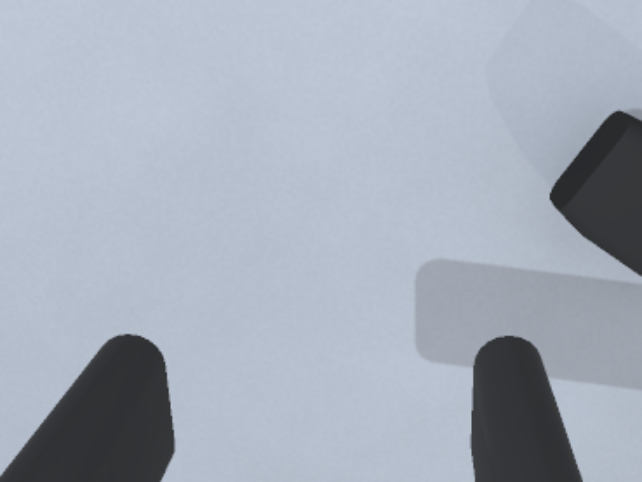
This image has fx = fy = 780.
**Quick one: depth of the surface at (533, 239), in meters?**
0.122 m

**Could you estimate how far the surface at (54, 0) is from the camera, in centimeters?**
11.6 cm

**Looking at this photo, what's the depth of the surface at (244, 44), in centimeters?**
11.6 cm

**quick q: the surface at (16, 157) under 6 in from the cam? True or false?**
true

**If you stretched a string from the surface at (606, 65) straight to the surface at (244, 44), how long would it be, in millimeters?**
53 mm

